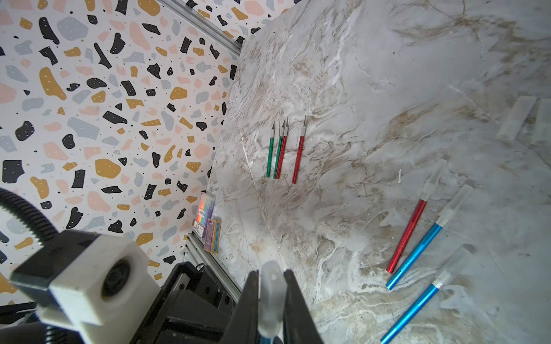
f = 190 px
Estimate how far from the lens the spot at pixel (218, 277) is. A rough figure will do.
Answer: 55 cm
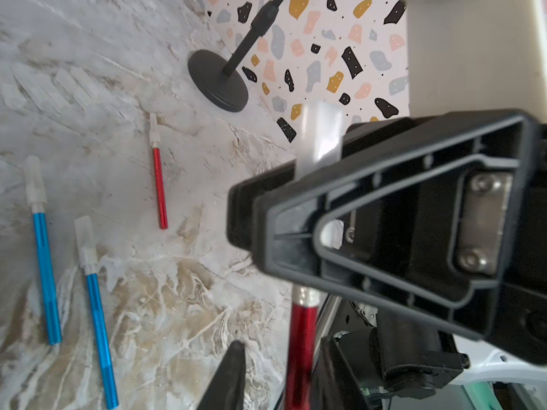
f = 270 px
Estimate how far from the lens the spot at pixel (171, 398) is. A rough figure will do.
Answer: 23 cm
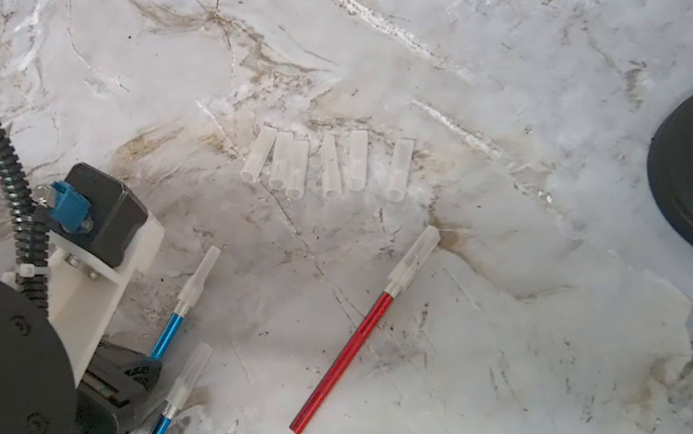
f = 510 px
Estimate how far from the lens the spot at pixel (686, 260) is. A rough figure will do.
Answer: 32 cm
